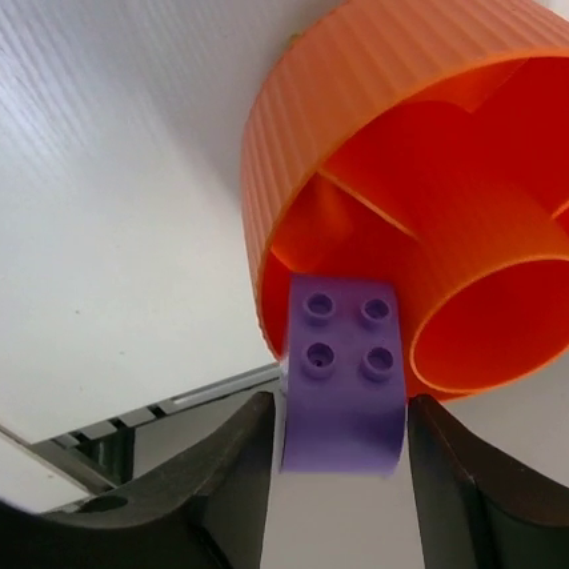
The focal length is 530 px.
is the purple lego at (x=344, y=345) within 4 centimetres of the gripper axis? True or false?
True
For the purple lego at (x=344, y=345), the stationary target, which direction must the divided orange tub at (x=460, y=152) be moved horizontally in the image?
left
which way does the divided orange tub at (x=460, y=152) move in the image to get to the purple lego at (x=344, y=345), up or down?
down
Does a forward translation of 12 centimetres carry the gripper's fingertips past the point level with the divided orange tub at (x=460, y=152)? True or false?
True
